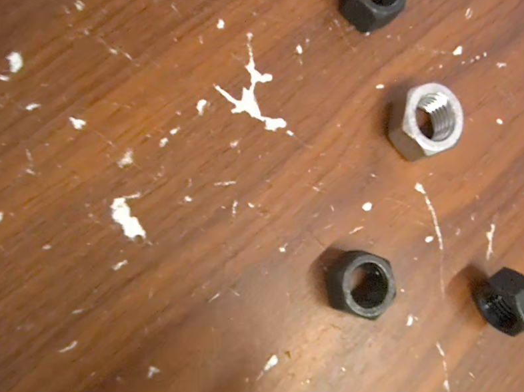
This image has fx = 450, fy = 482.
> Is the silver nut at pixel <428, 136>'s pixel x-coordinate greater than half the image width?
yes
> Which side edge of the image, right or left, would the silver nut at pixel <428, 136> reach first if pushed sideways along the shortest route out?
right
